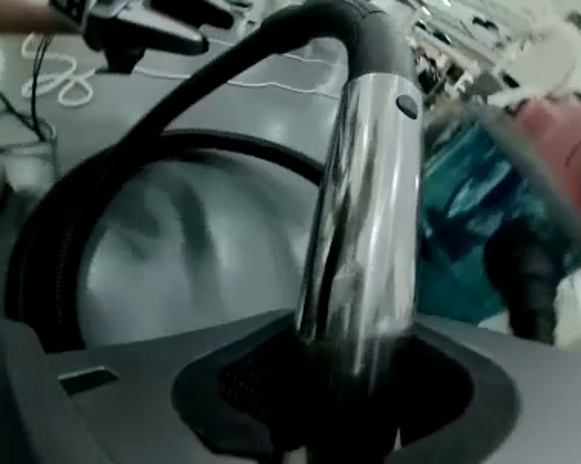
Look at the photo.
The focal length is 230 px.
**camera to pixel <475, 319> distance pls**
28 centimeters

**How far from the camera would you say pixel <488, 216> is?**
21 centimeters

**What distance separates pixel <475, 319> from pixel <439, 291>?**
8 centimeters

